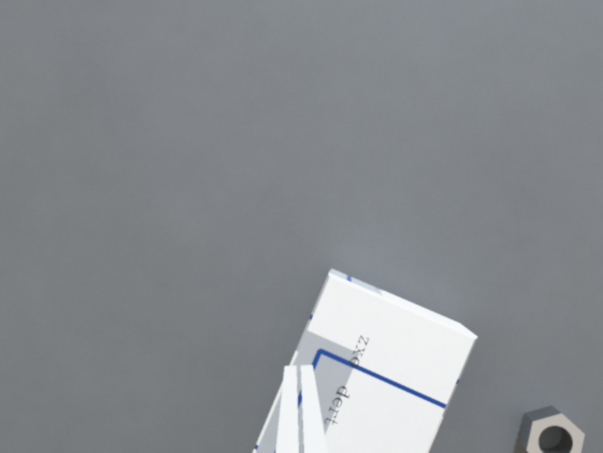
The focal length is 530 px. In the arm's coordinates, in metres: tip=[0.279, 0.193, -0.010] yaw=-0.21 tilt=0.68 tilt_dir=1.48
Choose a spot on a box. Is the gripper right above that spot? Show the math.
Box: pixel (375, 370)
Going straight down, the gripper lands at: (309, 349)
Error right in the picture ≈ 0.019 m
Error up in the picture ≈ -0.006 m
Picture right, in the arm's axes = (cos(yaw), sin(yaw)) = (cos(-0.21), sin(-0.21)) = (0.978, -0.208)
Picture up, in the arm's axes = (-sin(yaw), cos(yaw)) = (0.208, 0.978)
Move = error right × picture right + error up × picture up = 0.019 × (0.978, -0.208) + (-0.006) × (0.208, 0.978) = (0.017, -0.010) m
Goal = tip + move = (0.279, 0.193) + (0.017, -0.010) = (0.296, 0.183) m
Distance to move = √(0.017² + (-0.010)²) = 0.01972 m
Lined up (within 0.02 m)? 0.01972 < 0.02, so yes
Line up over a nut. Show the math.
Nut: pixel (544, 420)
Going straight down, the gripper lands at: (309, 349)
Error right in the picture ≈ 0.071 m
Error up in the picture ≈ -0.027 m
Picture right, in the arm's axes = (cos(yaw), sin(yaw)) = (cos(-0.21), sin(-0.21)) = (0.978, -0.208)
Picture up, in the arm's axes = (-sin(yaw), cos(yaw)) = (0.208, 0.978)
Move = error right × picture right + error up × picture up = 0.071 × (0.978, -0.208) + (-0.027) × (0.208, 0.978) = (0.064, -0.041) m
Goal = tip + move = (0.279, 0.193) + (0.064, -0.041) = (0.343, 0.152) m
Distance to move = √(0.064² + (-0.041)²) = 0.076 m
Lined up before moving (within 0.02 m)? 0.076 ≥ 0.02, so no
